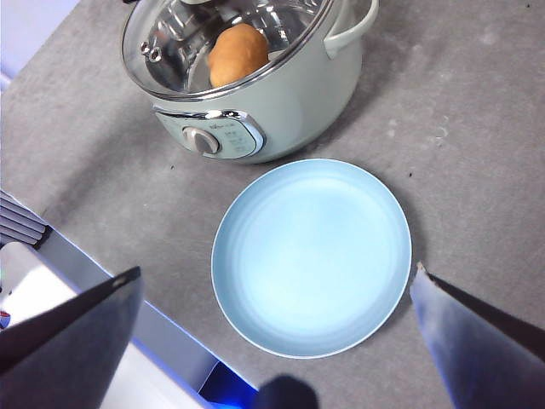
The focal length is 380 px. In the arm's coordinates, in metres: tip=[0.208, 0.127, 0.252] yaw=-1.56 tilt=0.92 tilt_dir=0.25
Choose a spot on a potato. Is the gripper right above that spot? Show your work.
Potato: pixel (238, 53)
Spot straight below the gripper: (359, 365)
Offset right in the image ~ -0.083 m
Offset up in the image ~ 0.289 m
Image right, in the arm's axes = (cos(yaw), sin(yaw)) = (cos(-1.56), sin(-1.56)) = (0.011, -1.000)
Image up, in the arm's axes = (-sin(yaw), cos(yaw)) = (1.000, 0.011)
Move = offset right * image right + offset up * image up = -0.083 * (0.011, -1.000) + 0.289 * (1.000, 0.011) = (0.288, 0.086) m
Goal = tip + move = (0.208, 0.127) + (0.288, 0.086) = (0.496, 0.213) m
Length of the move = sqrt(0.288**2 + 0.086**2) = 0.301 m
Lined up (within 0.02 m)? 0.301 >= 0.02, so no
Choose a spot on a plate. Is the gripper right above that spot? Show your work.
Plate: pixel (311, 256)
Spot straight below the gripper: (359, 365)
Offset right in the image ~ -0.037 m
Offset up in the image ~ 0.102 m
Image right, in the arm's axes = (cos(yaw), sin(yaw)) = (cos(-1.56), sin(-1.56)) = (0.011, -1.000)
Image up, in the arm's axes = (-sin(yaw), cos(yaw)) = (1.000, 0.011)
Move = offset right * image right + offset up * image up = -0.037 * (0.011, -1.000) + 0.102 * (1.000, 0.011) = (0.102, 0.038) m
Goal = tip + move = (0.208, 0.127) + (0.102, 0.038) = (0.310, 0.165) m
Length of the move = sqrt(0.102**2 + 0.038**2) = 0.109 m
Lined up (within 0.02 m)? 0.109 >= 0.02, so no
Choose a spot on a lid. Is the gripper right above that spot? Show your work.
Lid: pixel (170, 43)
Spot straight below the gripper: (359, 365)
Offset right in the image ~ -0.165 m
Offset up in the image ~ 0.325 m
Image right, in the arm's axes = (cos(yaw), sin(yaw)) = (cos(-1.56), sin(-1.56)) = (0.011, -1.000)
Image up, in the arm's axes = (-sin(yaw), cos(yaw)) = (1.000, 0.011)
Move = offset right * image right + offset up * image up = -0.165 * (0.011, -1.000) + 0.325 * (1.000, 0.011) = (0.323, 0.169) m
Goal = tip + move = (0.208, 0.127) + (0.323, 0.169) = (0.531, 0.296) m
Length of the move = sqrt(0.323**2 + 0.169**2) = 0.365 m
Lined up (within 0.02 m)? 0.365 >= 0.02, so no
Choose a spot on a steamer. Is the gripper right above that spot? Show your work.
Steamer: pixel (289, 111)
Spot straight below the gripper: (359, 365)
Offset right in the image ~ -0.035 m
Offset up in the image ~ 0.219 m
Image right, in the arm's axes = (cos(yaw), sin(yaw)) = (cos(-1.56), sin(-1.56)) = (0.011, -1.000)
Image up, in the arm's axes = (-sin(yaw), cos(yaw)) = (1.000, 0.011)
Move = offset right * image right + offset up * image up = -0.035 * (0.011, -1.000) + 0.219 * (1.000, 0.011) = (0.219, 0.037) m
Goal = tip + move = (0.208, 0.127) + (0.219, 0.037) = (0.427, 0.164) m
Length of the move = sqrt(0.219**2 + 0.037**2) = 0.222 m
Lined up (within 0.02 m)? 0.222 >= 0.02, so no
